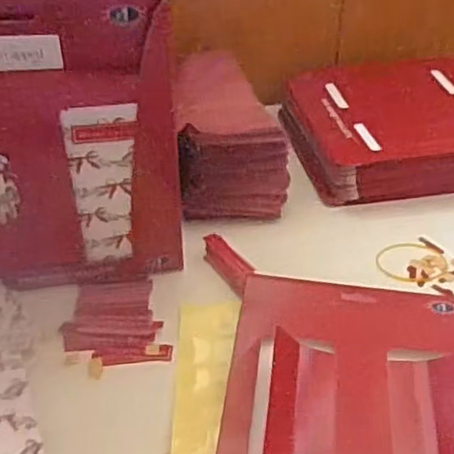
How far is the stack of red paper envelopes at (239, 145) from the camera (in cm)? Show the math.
Opposite edges: (227, 52), (237, 217)
True size ≈ 17.1 cm
Size in pixels = √((237 - 227)² + (217 - 52)²) = 165 px
Focal length ≈ 630 px
Distance = focal length · true size / size in pixels = 630 · 17.1 / 165 = 65.3 cm
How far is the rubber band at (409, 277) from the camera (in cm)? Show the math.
Opposite edges: (375, 263), (446, 256)
True size ≈ 6.7 cm
Size in pixels = √((446 - 375)² + (263 - 256)²) = 71 px
Distance = focal length · true size / size in pixels = 630 · 6.7 / 71 = 59.5 cm
